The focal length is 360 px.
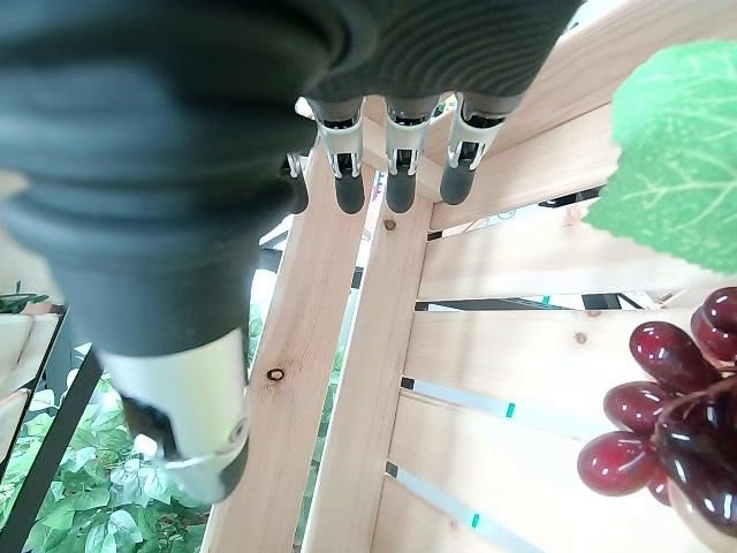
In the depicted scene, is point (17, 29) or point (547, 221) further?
point (547, 221)

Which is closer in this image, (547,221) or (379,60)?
(379,60)

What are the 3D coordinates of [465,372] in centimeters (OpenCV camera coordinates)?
(9.8, 6.7, 31.1)

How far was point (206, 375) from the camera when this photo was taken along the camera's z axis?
0.07 metres

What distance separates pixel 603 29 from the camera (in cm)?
22.6

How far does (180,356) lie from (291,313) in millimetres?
243

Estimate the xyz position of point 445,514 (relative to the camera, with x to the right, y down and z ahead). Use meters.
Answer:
(0.073, 0.172, 0.285)

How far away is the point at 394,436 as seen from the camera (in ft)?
1.16

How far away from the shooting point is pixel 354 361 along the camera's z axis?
0.34 metres

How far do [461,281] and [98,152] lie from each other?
13.19 inches

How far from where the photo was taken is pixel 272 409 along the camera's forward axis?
0.29 m

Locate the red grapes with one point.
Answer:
(668, 414)

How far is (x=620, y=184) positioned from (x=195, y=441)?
0.14 metres

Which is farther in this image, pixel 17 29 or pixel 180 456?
pixel 180 456

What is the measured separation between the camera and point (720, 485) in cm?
9.7

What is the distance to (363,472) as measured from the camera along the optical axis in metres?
0.33

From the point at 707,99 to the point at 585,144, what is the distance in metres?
0.22

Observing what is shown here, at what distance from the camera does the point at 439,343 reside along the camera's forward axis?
1.135ft
